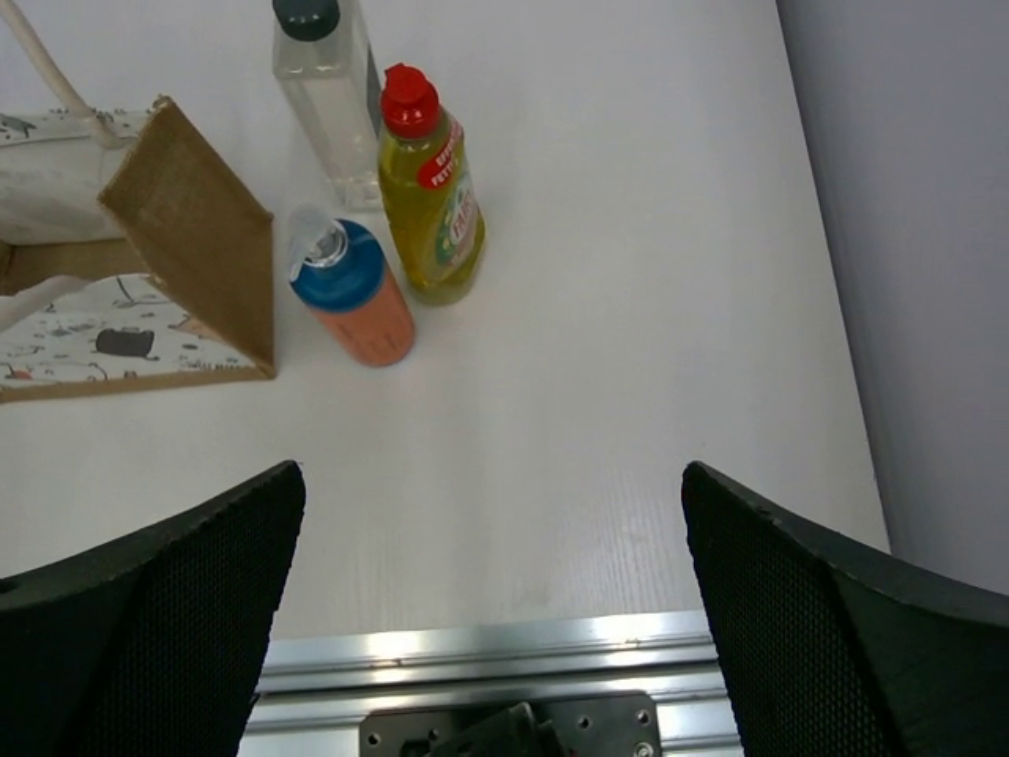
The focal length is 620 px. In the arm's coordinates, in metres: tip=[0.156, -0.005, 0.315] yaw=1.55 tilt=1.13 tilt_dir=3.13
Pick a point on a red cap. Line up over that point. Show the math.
Red cap: pixel (412, 109)
Going straight down, the gripper lands at: (497, 521)
Error right in the image ≈ -0.042 m
Error up in the image ≈ 0.188 m
Image right, in the arm's axes = (cos(yaw), sin(yaw)) = (cos(1.55), sin(1.55)) = (0.021, 1.000)
Image up, in the arm's axes = (-sin(yaw), cos(yaw)) = (-1.000, 0.021)
Move = error right · image right + error up · image up = -0.042 · (0.021, 1.000) + 0.188 · (-1.000, 0.021) = (-0.189, -0.038) m
Goal = tip + move = (0.156, -0.005) + (-0.189, -0.038) = (-0.033, -0.043) m
Distance to move = √((-0.189)² + (-0.038)²) = 0.193 m
Lined up already (within 0.02 m)? 0.193 ≥ 0.02, so no
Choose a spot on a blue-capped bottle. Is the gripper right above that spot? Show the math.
Blue-capped bottle: pixel (341, 276)
Going straight down, the gripper lands at: (497, 521)
Error right in the image ≈ -0.085 m
Error up in the image ≈ 0.123 m
Image right, in the arm's axes = (cos(yaw), sin(yaw)) = (cos(1.55), sin(1.55)) = (0.021, 1.000)
Image up, in the arm's axes = (-sin(yaw), cos(yaw)) = (-1.000, 0.021)
Move = error right · image right + error up · image up = -0.085 · (0.021, 1.000) + 0.123 · (-1.000, 0.021) = (-0.125, -0.082) m
Goal = tip + move = (0.156, -0.005) + (-0.125, -0.082) = (0.031, -0.087) m
Distance to move = √((-0.125)² + (-0.082)²) = 0.149 m
Lined up (within 0.02 m)? 0.149 ≥ 0.02, so no
